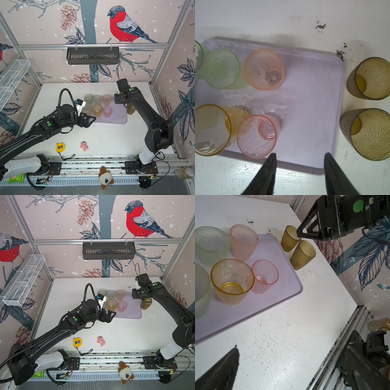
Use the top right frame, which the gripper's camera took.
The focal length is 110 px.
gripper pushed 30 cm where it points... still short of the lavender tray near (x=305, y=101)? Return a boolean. False
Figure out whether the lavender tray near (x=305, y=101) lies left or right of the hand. Right.
